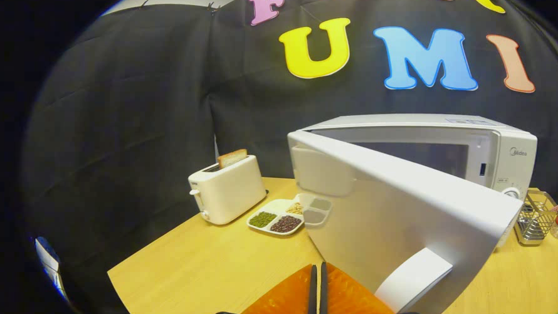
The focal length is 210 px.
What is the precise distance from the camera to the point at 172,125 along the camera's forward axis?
856mm

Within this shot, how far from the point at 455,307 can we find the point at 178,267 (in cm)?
52.8

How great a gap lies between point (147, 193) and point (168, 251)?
42.8cm

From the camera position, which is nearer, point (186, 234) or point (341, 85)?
point (186, 234)

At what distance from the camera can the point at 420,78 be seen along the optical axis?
0.52 meters

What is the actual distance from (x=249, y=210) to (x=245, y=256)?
0.761 feet

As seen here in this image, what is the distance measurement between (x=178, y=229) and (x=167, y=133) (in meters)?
0.50

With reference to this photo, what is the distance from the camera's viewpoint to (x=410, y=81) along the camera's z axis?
55.0cm

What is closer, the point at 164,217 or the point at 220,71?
the point at 164,217

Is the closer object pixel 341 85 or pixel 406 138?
pixel 406 138

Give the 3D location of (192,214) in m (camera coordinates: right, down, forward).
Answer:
(-0.437, 0.296, 0.908)

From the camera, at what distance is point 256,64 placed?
84.7 cm

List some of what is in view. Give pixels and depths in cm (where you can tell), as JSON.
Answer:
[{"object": "white toaster", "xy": [227, 190], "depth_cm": 53.4}, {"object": "white divided tray", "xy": [283, 218], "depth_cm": 48.6}, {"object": "light wooden table", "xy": [209, 264], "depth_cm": 36.2}, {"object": "wire basket", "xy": [535, 220]}, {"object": "white countertop microwave", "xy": [466, 145], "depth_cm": 18.9}]

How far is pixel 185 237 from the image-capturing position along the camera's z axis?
506mm

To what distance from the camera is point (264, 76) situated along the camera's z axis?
840mm

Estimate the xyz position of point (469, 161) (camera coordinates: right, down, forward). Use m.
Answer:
(0.251, -0.005, 0.189)

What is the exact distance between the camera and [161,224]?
2.584 ft

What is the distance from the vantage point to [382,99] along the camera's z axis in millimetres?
626
